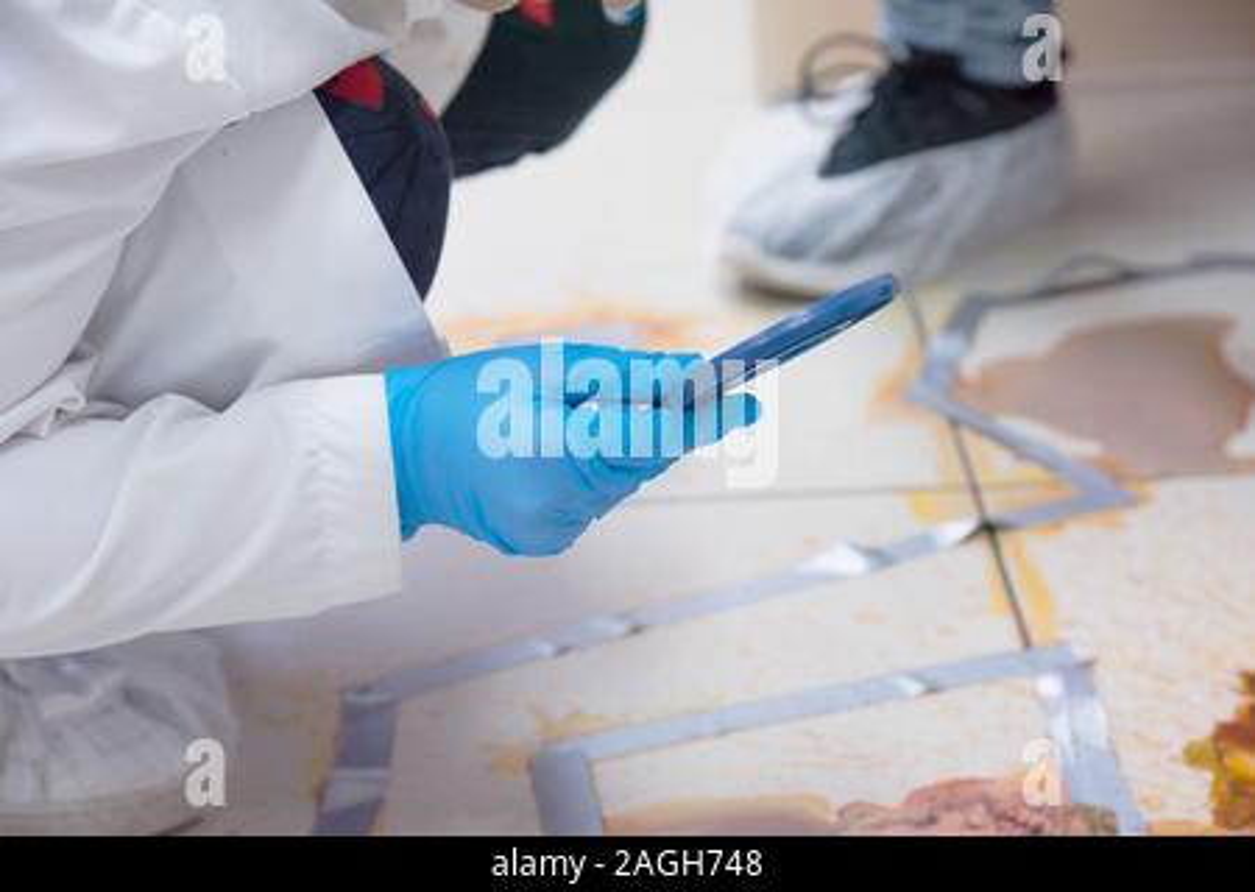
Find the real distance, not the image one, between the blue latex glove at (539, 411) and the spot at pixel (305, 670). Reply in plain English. About 0.32 m apart.
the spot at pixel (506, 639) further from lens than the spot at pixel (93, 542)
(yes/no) yes
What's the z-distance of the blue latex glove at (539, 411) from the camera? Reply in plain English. Looks like 1.29 m.
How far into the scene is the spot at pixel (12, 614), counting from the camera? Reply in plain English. Somewhere near 1.30 m.
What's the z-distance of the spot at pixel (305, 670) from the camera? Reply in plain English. I'd estimate 1.53 m.
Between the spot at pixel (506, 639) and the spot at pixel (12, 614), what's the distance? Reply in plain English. Roughly 0.34 m in a straight line.
